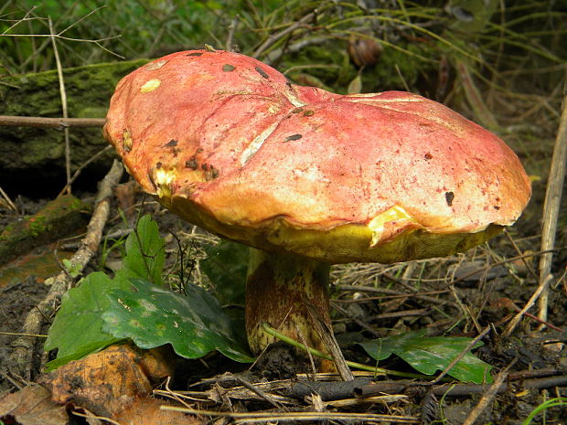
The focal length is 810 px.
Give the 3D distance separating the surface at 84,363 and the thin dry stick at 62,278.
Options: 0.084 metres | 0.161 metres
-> 0.084 metres
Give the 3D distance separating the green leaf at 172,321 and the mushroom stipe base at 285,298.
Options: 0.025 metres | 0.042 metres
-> 0.042 metres
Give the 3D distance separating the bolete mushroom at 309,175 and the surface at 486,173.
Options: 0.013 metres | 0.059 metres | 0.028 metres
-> 0.059 metres
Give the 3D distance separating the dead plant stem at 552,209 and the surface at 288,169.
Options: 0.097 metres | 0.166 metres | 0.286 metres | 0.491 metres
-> 0.166 metres
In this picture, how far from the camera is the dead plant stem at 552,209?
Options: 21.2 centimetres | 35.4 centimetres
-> 35.4 centimetres
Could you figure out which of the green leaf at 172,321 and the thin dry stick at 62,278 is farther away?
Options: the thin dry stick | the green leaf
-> the thin dry stick
